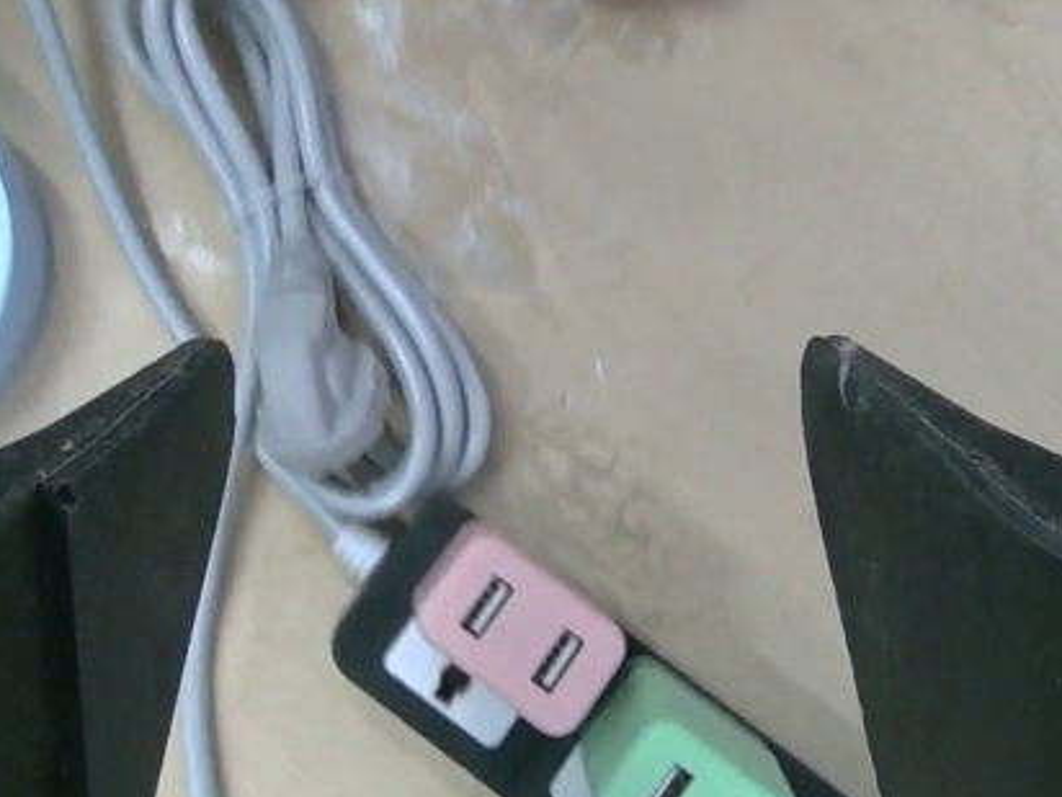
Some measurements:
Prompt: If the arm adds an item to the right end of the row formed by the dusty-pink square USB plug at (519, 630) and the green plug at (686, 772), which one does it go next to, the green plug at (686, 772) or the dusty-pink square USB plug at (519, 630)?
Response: the green plug

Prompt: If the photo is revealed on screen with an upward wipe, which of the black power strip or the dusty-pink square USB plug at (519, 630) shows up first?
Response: the black power strip

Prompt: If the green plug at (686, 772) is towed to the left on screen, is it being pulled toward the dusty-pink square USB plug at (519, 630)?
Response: yes

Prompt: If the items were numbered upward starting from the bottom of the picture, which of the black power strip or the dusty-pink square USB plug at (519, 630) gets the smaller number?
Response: the black power strip

